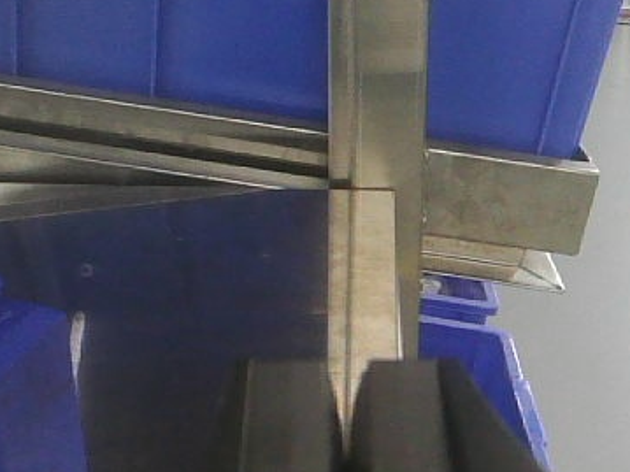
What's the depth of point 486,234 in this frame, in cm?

About 63.0 cm

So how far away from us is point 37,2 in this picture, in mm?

About 604 mm

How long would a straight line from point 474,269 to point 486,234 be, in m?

About 0.044 m

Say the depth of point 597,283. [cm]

About 205.2 cm

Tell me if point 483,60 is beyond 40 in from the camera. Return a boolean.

False

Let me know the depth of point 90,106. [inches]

About 23.9 in

